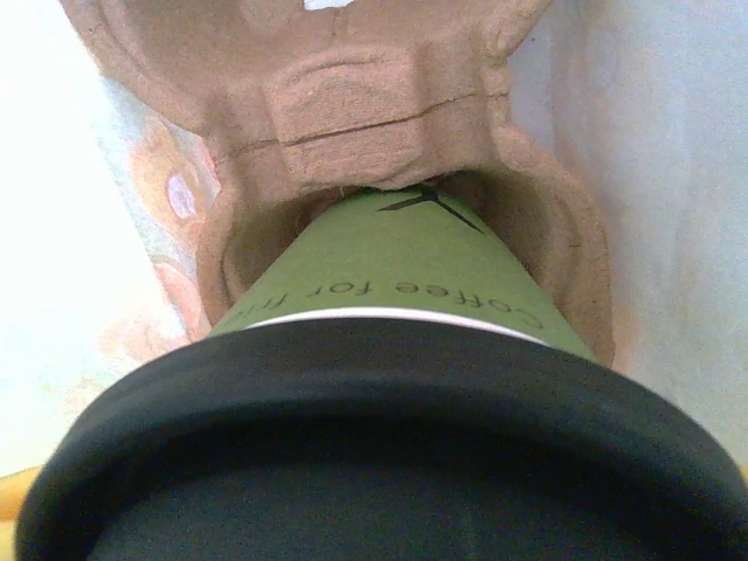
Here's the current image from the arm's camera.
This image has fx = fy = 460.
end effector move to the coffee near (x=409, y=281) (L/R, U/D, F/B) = Right: 0.2 inches, up: 1.6 inches, back: 0.1 inches.
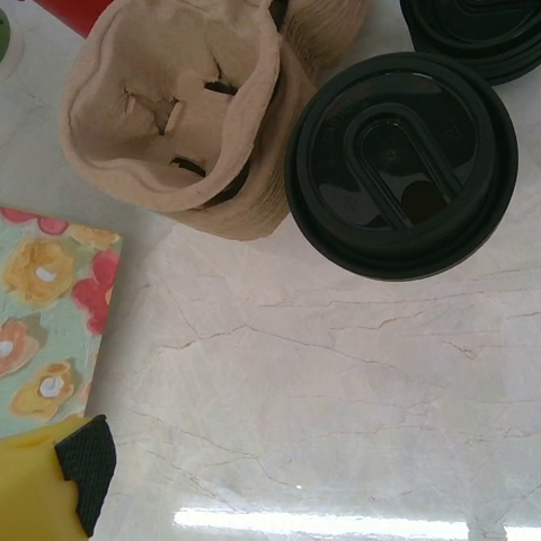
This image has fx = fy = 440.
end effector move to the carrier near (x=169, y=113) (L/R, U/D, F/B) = Left: 3.5 inches, up: 1.7 inches, forward: 7.6 inches.
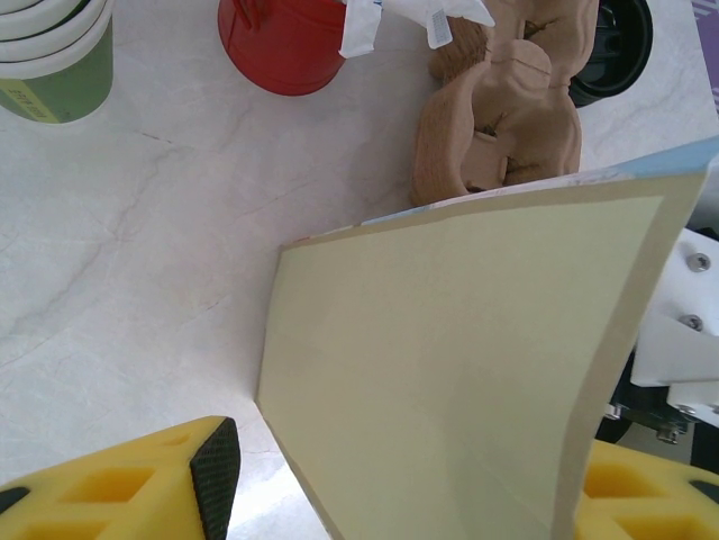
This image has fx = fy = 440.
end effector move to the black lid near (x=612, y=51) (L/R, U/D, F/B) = Right: 8.8 inches, up: 3.1 inches, forward: 13.8 inches.
